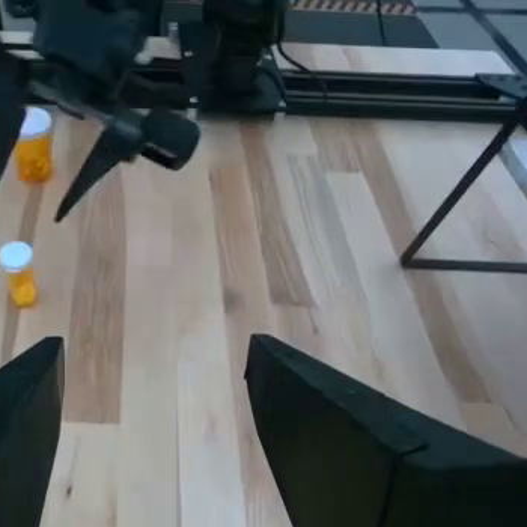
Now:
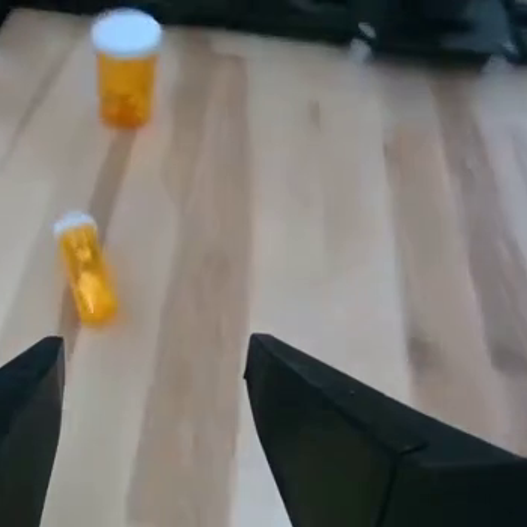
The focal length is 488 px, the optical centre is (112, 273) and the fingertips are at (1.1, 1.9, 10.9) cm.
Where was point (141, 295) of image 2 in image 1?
[57, 285]
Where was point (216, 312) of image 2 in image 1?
[105, 291]
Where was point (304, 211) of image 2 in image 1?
[159, 224]
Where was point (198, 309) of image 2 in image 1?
[94, 291]
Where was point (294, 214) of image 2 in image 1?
[152, 227]
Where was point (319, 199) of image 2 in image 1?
[168, 216]
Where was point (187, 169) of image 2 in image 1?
[81, 205]
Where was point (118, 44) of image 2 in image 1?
[29, 129]
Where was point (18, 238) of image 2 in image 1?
out of view
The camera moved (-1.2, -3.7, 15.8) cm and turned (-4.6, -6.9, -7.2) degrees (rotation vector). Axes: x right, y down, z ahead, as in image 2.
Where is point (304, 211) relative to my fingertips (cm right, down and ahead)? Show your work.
In image 1: (159, 224)
Lens distortion: small
Without the rotation = (159, 224) rotated by (4.6, 6.9, 7.2) degrees = (229, 193)
Shift in x = 229 - 304 = -75 px
Pixels from centre = 229 - 112 = 117 px
Depth = (focal length * move right - pixels from centre * move ahead) / shift = (488 * (-1.2) - 117 * 15.8) / (-75) = (-585.6 - 1848.6) / (-75) = -2434.2 / (-75) = 32.5 cm
Right of the camera = (x - centre x) * depth / focal length = (304 - 112) * 32.5 / 488 = 12.8 cm
Down from the camera = (y - centre y) * depth / focal length = (211 - 273) * 32.5 / 488 = -4.1 cm
From the fingertips = (right, down, depth) - fingertips = (12.8, -4.1, 32.5) - (1.1, 1.9, 10.9) = (11.7, -6.0, 21.6) cm
Would the fingertips close on that exact spot? no
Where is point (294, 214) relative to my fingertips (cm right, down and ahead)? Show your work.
In image 1: (152, 227)
Lens distortion: small
Without the rotation = (152, 227) rotated by (4.6, 6.9, 7.2) degrees = (221, 195)
Shift in x = 221 - 294 = -73 px
Pixels from centre = 221 - 112 = 109 px
Depth = (focal length * move right - pixels from centre * move ahead) / shift = (488 * (-1.2) - 109 * 15.8) / (-73) = (-585.6 - 1722.2) / (-73) = -2307.8 / (-73) = 31.6 cm
Right of the camera = (x - centre x) * depth / focal length = (294 - 112) * 31.6 / 488 = 11.8 cm
Down from the camera = (y - centre y) * depth / focal length = (214 - 273) * 31.6 / 488 = -3.8 cm
From the fingertips = (right, down, depth) - fingertips = (11.8, -3.8, 31.6) - (1.1, 1.9, 10.9) = (10.7, -5.7, 20.7) cm
Would the fingertips close on that exact spot? no
